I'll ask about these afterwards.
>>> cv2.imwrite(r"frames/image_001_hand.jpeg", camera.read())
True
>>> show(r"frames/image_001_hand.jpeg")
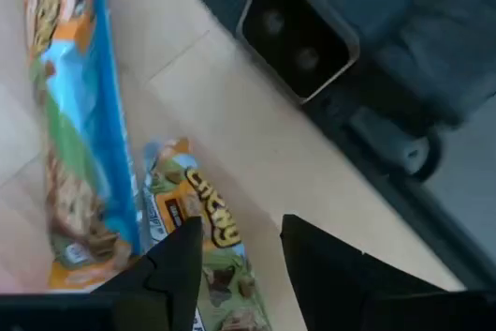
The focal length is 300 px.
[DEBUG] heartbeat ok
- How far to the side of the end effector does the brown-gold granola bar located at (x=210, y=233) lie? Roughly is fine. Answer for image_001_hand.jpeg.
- Left: 1 cm.
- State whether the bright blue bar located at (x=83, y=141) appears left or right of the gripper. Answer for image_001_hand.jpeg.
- Left.
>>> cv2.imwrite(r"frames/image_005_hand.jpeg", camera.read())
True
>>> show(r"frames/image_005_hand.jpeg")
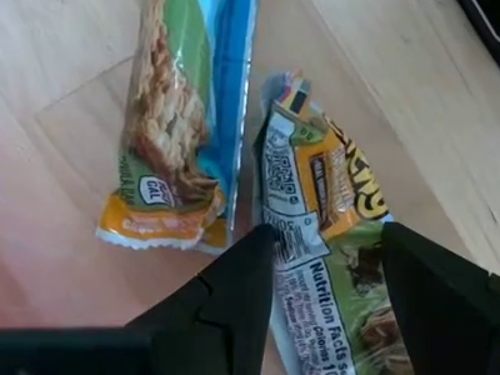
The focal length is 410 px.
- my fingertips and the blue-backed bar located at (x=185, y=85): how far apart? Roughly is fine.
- Approximately 5 cm.
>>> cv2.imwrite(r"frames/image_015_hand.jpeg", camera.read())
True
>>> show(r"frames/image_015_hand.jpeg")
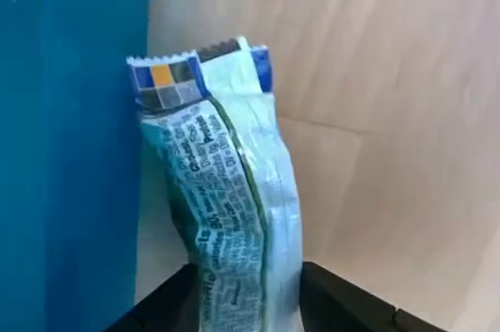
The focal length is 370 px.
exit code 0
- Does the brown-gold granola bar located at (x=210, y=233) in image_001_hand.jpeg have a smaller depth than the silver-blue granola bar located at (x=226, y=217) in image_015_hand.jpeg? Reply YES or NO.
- NO.
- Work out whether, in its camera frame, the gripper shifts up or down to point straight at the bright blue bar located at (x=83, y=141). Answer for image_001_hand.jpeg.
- Up.
